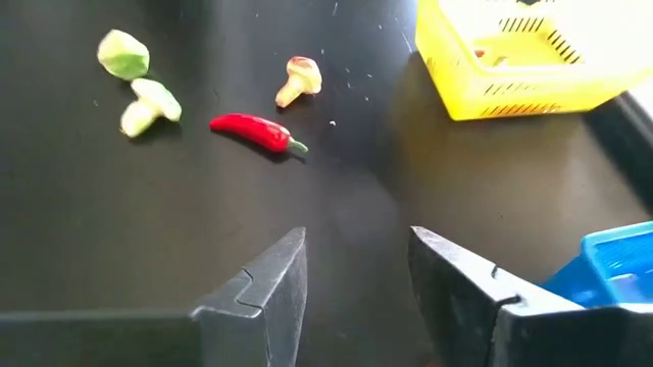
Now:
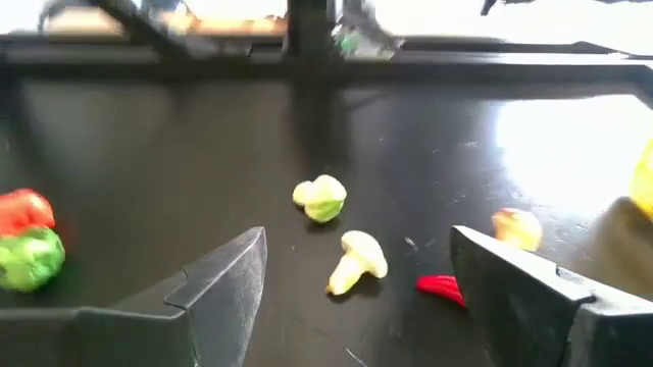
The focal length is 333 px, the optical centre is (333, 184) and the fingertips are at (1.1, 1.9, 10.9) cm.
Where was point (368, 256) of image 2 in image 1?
[157, 101]
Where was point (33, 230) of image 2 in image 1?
out of view
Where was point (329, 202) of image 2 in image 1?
[121, 56]
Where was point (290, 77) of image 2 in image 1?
out of view
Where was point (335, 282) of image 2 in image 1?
[126, 126]
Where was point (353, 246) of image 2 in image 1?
[141, 92]
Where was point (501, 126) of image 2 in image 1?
out of view
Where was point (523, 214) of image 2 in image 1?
[308, 60]
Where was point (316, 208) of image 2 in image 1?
[112, 64]
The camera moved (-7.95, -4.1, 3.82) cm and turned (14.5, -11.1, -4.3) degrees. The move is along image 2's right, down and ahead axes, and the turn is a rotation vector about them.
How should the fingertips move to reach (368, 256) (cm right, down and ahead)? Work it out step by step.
Match in image 1: (157, 101)
Lens distortion: small
Corrected for the turn = (157, 101) rotated by (-14.5, 11.1, 4.3) degrees = (240, 181)
Shift in x = 240 - 368 = -128 px
Pixels from centre = 240 - 333 = -93 px
Depth = (focal length * move right - pixels from centre * move ahead) / shift = (333 * (-7.95) - (-93) * 3.82) / (-128) = (-2647.35 - (-355.26)) / (-128) = -2292.09 / (-128) = 17.9 cm
Right of the camera = (x - centre x) * depth / focal length = (368 - 333) * 17.9 / 333 = 1.9 cm
Down from the camera = (y - centre y) * depth / focal length = (256 - 184) * 17.9 / 333 = 3.9 cm
Offset = (right, down, depth) - fingertips = (1.9, 3.9, 17.9) - (1.1, 1.9, 10.9) = (0.8, 2.0, 7.0) cm
Between the fingers? no
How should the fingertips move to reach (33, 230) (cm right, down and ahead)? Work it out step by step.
Match in image 1: out of view, so can't triangulate
Depth ~ 17.9 cm
Right of the camera ~ -16.4 cm
Down from the camera ~ 2.5 cm
Offset = (right, down, depth) - fingertips = (-16.4, 2.5, 17.9) - (1.1, 1.9, 10.9) = (-17.5, 0.6, 7.0) cm
Between the fingers? no
